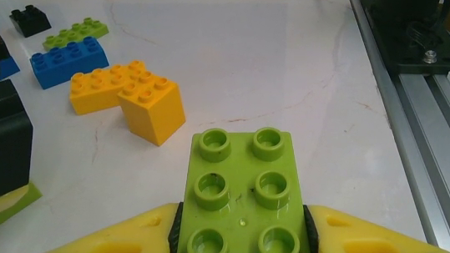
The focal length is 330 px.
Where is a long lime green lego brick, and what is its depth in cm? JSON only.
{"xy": [243, 248], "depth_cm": 7.6}
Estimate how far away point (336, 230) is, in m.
0.075
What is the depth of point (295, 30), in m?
0.365
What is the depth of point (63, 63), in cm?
30.3
